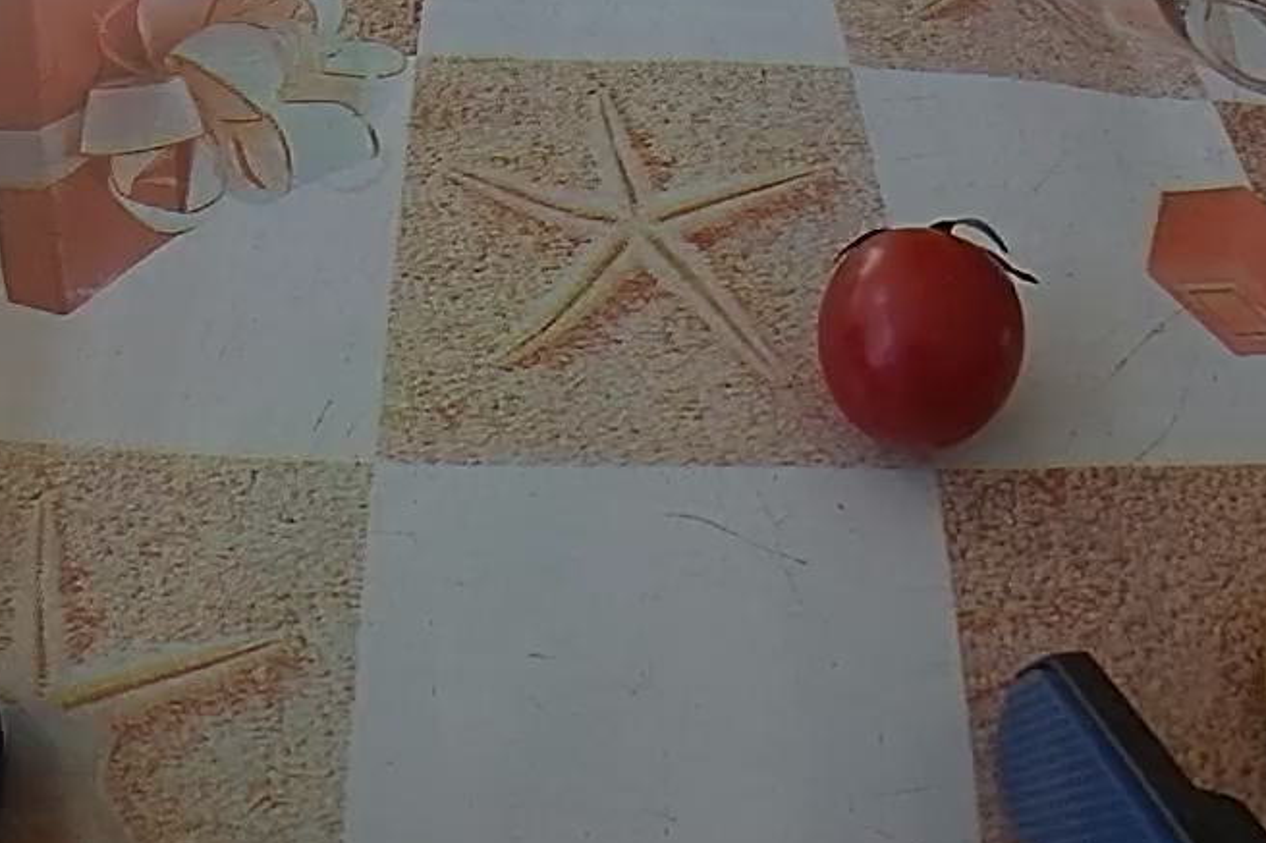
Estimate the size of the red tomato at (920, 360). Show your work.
Physical size: about 2.3 cm
Opposite edges: (920, 228), (920, 450)
Apparent size = 450 - 228 = 222 px
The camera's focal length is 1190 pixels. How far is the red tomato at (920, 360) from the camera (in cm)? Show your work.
Depth = focal length * physical size / apparent size = 1190 * 2.3 / 222 = 12.3 cm
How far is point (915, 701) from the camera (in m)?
0.111
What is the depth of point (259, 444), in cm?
12.9
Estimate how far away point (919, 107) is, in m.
0.160
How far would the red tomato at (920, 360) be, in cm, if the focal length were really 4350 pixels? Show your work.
Depth = focal length * physical size / apparent size = 4350 * 2.3 / 222 = 45.1 cm
